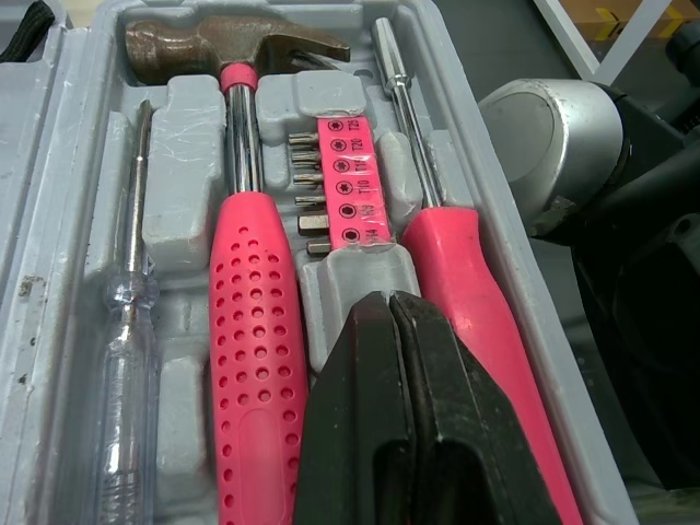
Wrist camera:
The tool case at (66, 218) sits 102mm from the camera.
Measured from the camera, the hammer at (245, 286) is 99mm away.
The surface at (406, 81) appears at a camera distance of 145mm.
